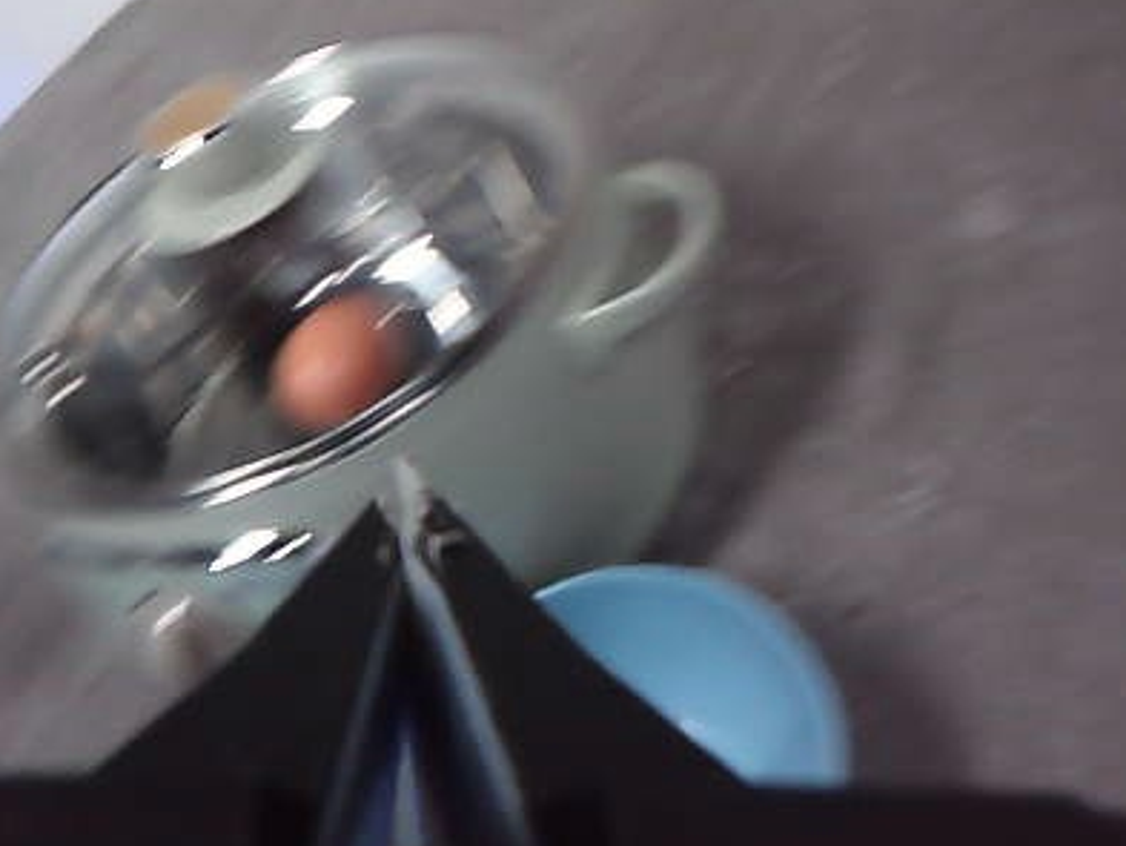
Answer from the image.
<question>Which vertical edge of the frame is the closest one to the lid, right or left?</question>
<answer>left</answer>
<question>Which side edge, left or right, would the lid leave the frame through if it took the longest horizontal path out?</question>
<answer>right</answer>
